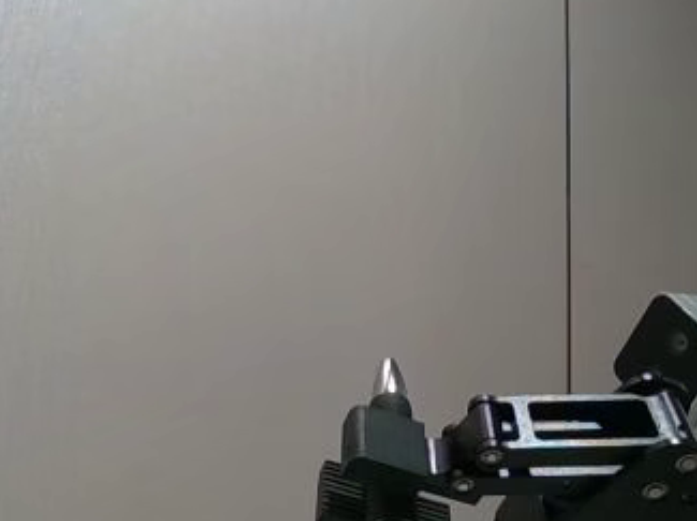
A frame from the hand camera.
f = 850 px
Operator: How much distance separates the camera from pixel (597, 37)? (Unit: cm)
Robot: Roughly 70.4 cm.
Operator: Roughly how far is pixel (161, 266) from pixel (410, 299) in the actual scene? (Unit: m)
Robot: Roughly 0.160 m.
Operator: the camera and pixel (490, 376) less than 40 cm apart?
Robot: No.
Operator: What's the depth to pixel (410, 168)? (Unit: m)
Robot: Roughly 0.518 m.
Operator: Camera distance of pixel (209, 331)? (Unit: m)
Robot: Roughly 0.394 m.
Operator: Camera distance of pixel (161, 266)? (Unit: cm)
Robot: Roughly 38.7 cm.
